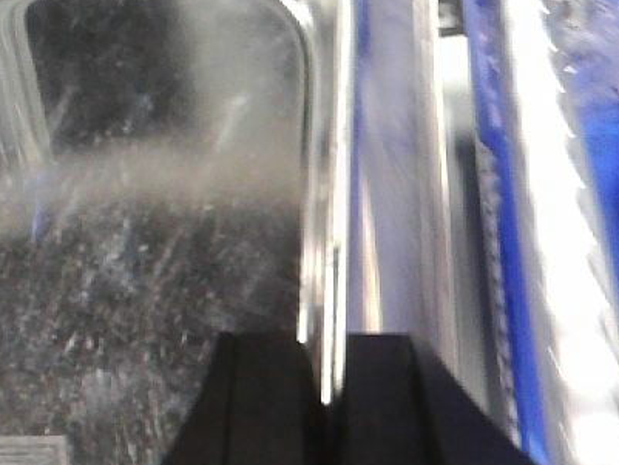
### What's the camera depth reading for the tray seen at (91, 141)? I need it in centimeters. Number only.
17.1

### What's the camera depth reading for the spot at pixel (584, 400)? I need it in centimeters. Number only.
32.3

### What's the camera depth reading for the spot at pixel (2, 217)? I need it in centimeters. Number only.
17.0

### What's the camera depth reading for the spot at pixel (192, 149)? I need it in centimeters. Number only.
16.9

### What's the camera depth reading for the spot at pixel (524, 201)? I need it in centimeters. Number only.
38.1

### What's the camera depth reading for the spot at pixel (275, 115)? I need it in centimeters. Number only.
17.1

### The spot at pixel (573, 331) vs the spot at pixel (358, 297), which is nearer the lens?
spot at pixel (358, 297)

